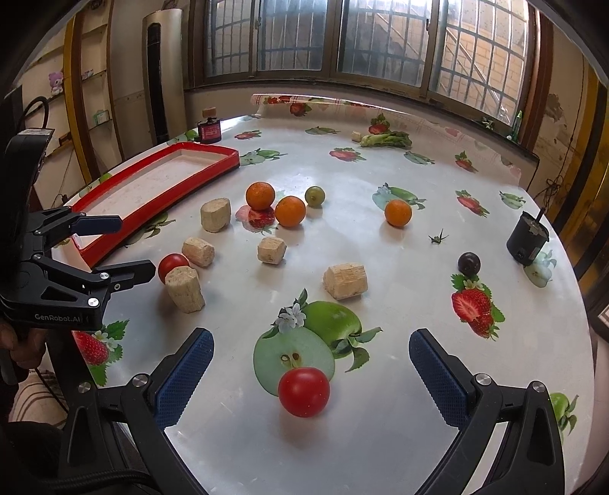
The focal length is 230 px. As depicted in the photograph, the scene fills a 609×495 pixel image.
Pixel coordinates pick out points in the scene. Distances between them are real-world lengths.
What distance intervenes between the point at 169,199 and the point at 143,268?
0.168 meters

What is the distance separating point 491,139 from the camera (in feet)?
2.843

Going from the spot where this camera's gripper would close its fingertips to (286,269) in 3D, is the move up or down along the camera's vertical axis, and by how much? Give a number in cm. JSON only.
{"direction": "up", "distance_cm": 3.0}

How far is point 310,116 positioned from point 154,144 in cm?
176.9

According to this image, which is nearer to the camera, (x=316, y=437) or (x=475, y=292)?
(x=316, y=437)

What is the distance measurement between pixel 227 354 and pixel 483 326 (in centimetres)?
23.2

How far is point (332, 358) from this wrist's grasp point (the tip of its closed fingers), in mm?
48

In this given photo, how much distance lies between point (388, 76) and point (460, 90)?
0.478 meters

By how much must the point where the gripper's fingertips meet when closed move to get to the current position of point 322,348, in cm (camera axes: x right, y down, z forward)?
(0.7, 2.7, 3.6)

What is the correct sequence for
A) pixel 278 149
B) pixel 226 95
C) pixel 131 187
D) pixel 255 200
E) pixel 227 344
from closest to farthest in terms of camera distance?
pixel 227 344 < pixel 255 200 < pixel 131 187 < pixel 278 149 < pixel 226 95

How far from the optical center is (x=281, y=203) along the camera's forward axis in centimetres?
24.6

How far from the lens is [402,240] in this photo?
0.257m

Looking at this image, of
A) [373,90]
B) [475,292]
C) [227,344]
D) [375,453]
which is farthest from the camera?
[373,90]

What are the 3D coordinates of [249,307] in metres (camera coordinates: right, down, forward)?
(-0.050, 0.037, 0.185)

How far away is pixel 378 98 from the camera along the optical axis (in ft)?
3.509

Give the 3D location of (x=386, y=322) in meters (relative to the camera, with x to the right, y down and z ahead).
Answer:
(0.062, 0.050, 0.183)

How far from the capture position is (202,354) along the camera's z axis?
94 mm

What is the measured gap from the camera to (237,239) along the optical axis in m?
0.240

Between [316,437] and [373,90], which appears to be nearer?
[316,437]

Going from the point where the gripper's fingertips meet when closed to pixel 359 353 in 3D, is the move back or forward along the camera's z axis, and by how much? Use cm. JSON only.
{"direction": "forward", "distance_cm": 3.4}

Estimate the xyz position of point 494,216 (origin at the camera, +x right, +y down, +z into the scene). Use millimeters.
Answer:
(344, -87, 334)

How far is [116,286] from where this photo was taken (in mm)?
116

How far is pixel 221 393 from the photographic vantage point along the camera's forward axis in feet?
0.440

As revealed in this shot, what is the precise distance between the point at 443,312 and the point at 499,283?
0.371ft

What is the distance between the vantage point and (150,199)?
0.293 metres

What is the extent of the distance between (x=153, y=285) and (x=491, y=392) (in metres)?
0.255

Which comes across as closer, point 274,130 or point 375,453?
point 375,453
